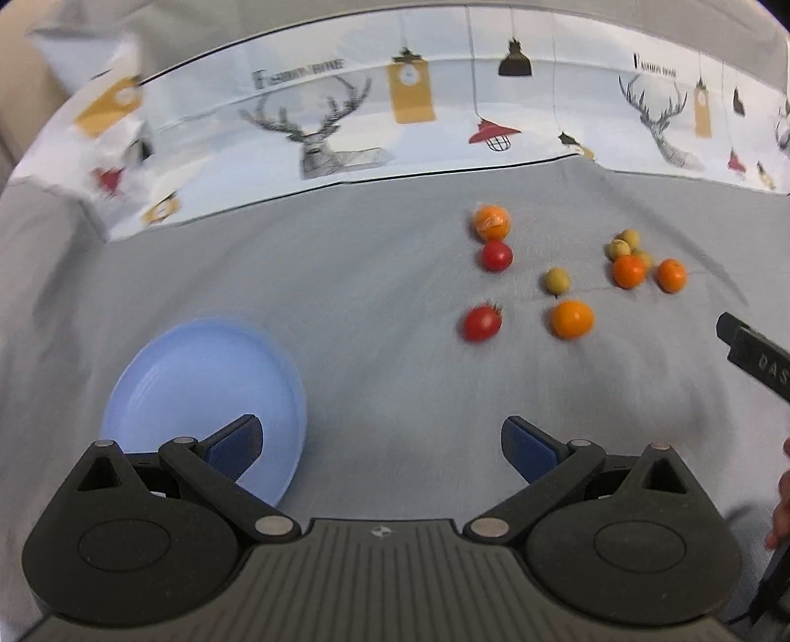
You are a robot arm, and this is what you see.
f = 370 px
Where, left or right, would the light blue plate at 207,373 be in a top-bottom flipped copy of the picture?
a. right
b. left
b
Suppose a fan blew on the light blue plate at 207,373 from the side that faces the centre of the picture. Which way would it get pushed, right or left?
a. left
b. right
a
